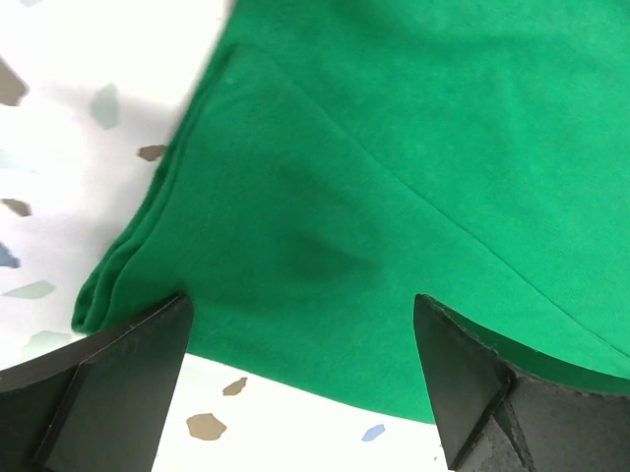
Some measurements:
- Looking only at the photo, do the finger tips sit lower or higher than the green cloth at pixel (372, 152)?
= lower
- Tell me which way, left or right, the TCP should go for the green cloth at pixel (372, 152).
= right
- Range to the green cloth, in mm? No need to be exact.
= 150
